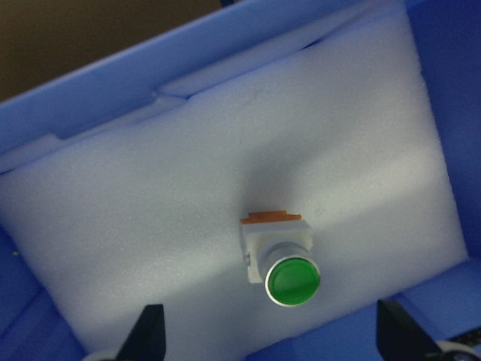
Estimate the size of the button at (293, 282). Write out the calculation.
Real span ≈ 2.9 cm
Edge pixels: (266, 282), (319, 282)
Span in the image = 319 - 266 = 53 px
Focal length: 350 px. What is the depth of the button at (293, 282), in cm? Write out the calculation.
Depth = focal length × real span / span in the image = 350 × 2.9 / 53 = 19.2 cm
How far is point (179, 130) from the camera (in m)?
0.233
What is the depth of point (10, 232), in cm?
23.7
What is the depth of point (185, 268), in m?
0.255
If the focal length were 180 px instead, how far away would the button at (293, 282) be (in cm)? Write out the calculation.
Depth = focal length × real span / span in the image = 180 × 2.9 / 53 = 9.8 cm
